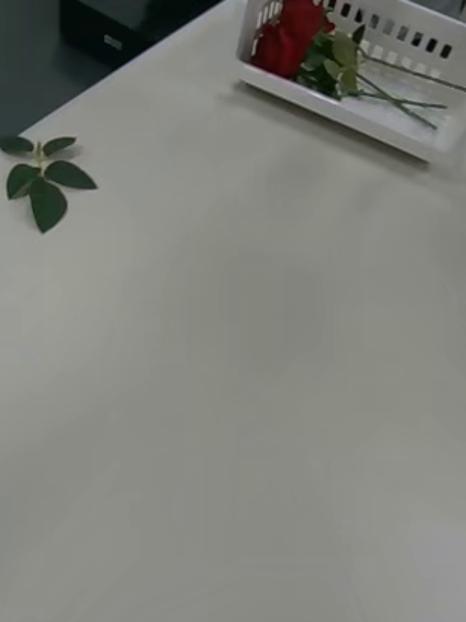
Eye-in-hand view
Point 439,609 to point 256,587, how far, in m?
The distance is about 0.140 m.
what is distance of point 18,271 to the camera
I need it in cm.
The depth is 55.6 cm.
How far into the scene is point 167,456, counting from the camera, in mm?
460 mm.
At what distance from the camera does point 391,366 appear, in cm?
Roughly 58.5 cm from the viewpoint.
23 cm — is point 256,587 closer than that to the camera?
no
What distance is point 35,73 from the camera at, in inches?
It's 89.2 in away.
